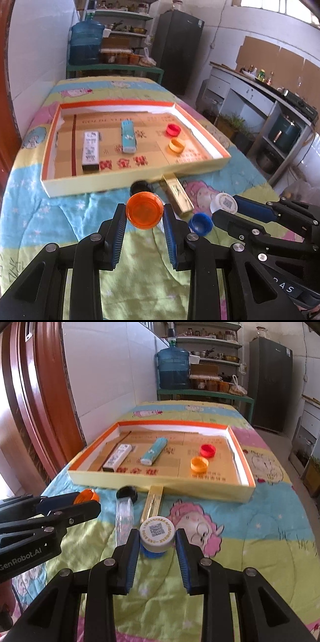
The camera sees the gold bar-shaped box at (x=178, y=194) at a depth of 18.9 centimetres.
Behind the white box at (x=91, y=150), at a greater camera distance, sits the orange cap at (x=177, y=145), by 8.1 centimetres.
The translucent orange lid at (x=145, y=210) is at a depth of 11.7 centimetres.
